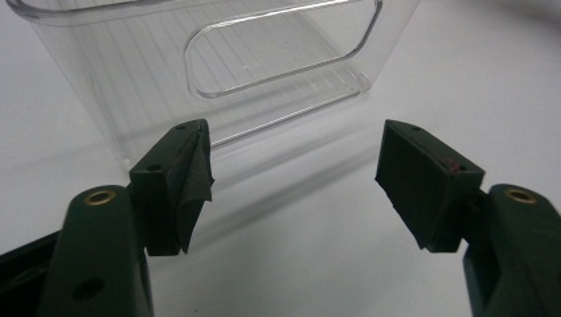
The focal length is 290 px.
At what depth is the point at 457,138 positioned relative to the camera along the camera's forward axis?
7.04 inches

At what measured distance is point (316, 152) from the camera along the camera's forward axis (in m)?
0.156

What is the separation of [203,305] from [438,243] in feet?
0.284

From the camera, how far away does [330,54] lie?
200 millimetres

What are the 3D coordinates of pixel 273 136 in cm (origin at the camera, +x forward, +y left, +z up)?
(15.7, 0.4, 1.2)

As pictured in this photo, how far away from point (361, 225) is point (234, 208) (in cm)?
6.1

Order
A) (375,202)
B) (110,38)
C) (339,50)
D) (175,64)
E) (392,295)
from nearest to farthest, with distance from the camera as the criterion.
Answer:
(110,38) < (175,64) < (392,295) < (375,202) < (339,50)

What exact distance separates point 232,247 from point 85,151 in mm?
84

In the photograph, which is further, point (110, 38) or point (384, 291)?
point (384, 291)

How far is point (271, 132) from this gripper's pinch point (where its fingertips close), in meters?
0.052

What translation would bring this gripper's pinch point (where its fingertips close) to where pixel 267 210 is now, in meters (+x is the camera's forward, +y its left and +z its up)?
(0.027, 0.011, -0.029)

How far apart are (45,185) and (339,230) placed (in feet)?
0.433

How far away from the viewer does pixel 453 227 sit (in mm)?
76

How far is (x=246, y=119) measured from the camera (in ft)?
0.521

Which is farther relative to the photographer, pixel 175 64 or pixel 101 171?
pixel 101 171

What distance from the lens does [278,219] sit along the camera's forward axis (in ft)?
0.436

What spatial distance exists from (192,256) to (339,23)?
19.9 cm

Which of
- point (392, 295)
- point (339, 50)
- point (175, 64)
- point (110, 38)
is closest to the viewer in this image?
point (110, 38)

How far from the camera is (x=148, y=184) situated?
0.072m

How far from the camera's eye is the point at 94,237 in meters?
0.060

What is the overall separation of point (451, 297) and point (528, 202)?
0.081 meters

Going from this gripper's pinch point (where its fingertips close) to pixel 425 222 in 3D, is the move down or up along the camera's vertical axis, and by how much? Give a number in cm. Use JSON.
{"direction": "down", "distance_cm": 2.3}

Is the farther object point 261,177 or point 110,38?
point 261,177

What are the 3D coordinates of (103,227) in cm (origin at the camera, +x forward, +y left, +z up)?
(6.3, 3.9, -1.5)

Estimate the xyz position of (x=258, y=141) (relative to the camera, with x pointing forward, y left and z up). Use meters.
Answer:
(0.153, 0.012, 0.009)

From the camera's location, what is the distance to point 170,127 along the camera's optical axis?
147 mm

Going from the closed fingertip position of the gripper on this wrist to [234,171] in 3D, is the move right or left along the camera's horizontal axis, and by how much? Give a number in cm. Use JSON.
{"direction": "left", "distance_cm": 2.8}
